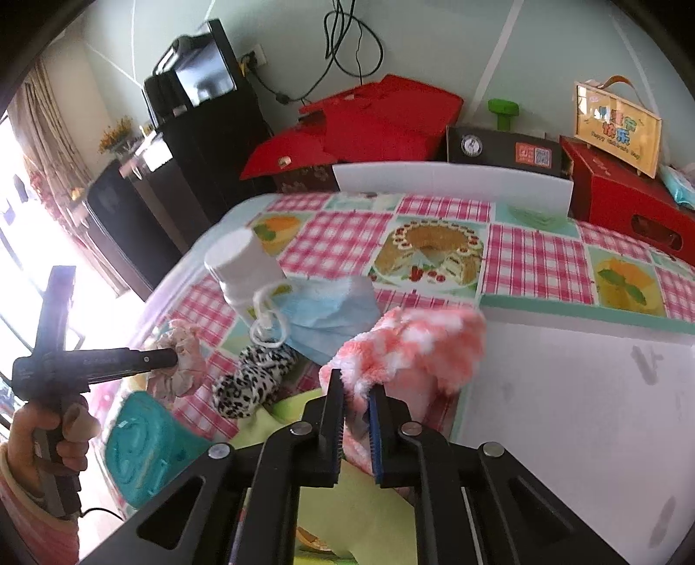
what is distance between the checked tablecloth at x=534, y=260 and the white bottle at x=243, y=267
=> Around 277 mm
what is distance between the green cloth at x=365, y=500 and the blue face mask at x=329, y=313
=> Around 124 mm
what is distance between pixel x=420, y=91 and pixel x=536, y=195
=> Around 349 mm
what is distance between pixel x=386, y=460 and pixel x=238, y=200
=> Around 770 mm
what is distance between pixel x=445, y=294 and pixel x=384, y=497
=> Around 180 mm
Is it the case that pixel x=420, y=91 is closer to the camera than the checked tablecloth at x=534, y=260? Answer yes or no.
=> No
